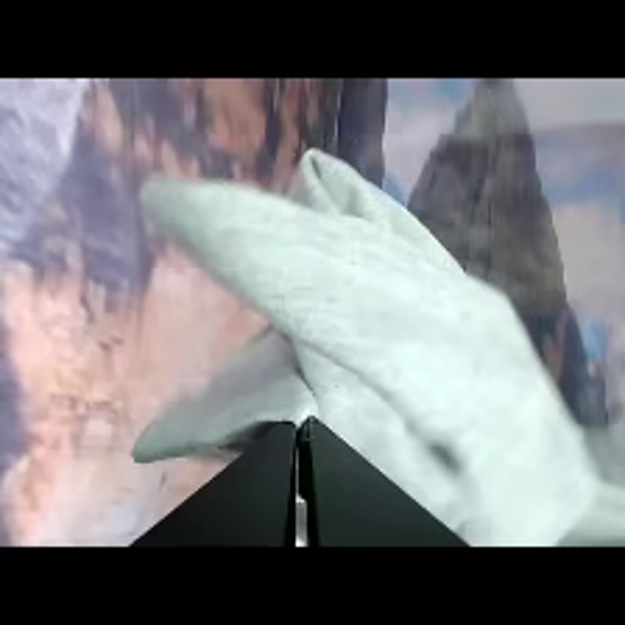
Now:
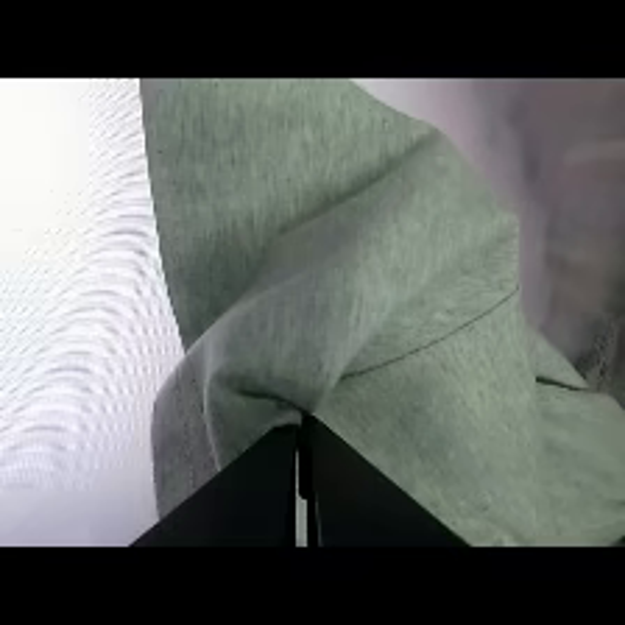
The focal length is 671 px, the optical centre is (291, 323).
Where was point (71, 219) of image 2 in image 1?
out of view
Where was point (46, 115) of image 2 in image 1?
out of view
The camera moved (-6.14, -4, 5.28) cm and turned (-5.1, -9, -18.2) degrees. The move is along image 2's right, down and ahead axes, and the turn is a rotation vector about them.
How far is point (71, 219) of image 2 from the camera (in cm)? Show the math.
Match in image 1: out of view, so can't triangulate
Depth ≈ 20.6 cm
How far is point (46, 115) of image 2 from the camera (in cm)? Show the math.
Match in image 1: out of view, so can't triangulate
Depth ≈ 19.5 cm
